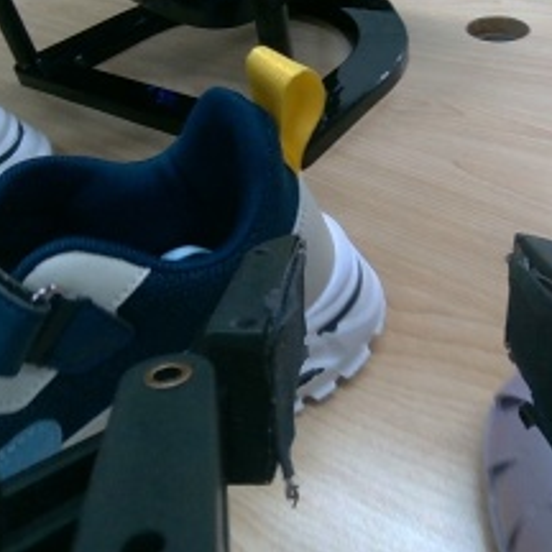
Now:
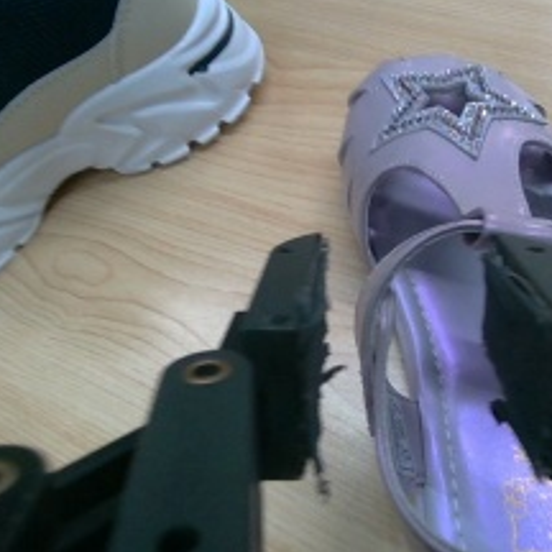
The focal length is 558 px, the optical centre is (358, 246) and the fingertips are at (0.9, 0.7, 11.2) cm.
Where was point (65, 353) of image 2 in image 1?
out of view
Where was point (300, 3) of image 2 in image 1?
[410, 230]
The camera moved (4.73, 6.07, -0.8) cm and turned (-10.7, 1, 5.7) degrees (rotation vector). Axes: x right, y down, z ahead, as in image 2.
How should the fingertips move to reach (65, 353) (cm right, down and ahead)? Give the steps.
Match in image 1: out of view, so can't triangulate
Estimated depth ≈ 18.0 cm
Right of the camera ≈ -9.6 cm
Down from the camera ≈ 3.5 cm
Offset = (right, down, depth) - fingertips = (-9.6, 3.5, 18.0) - (0.9, 0.7, 11.2) = (-10.5, 2.8, 6.8) cm
Would closing now pinch that exact spot? no
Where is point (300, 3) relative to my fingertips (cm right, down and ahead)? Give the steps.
Match in image 1: (410, 230)
Lens distortion: small
With the camera's turn undone = (410, 230) rotated by (10.7, -1, -5.7) degrees = (394, 119)
Parallax in y = 119 - 3 = 116 px
Pixels from centre = 119 - 246 = -127 px
Depth = (focal length * move down - pixels from centre * move ahead) / parallax = (558 * 6.07 - (-127) * (-0.8)) / 116 = (3387.06 - 101.6) / 116 = 3285.46 / 116 = 28.3 cm
Right of the camera = (x - centre x) * depth / focal length = (300 - 358) * 28.3 / 558 = -2.9 cm
Down from the camera = (y - centre y) * depth / focal length = (3 - 246) * 28.3 / 558 = -12.3 cm
Offset = (right, down, depth) - fingertips = (-2.9, -12.3, 28.3) - (0.9, 0.7, 11.2) = (-3.8, -13.0, 17.1) cm
Would closing now pinch that exact spot? no
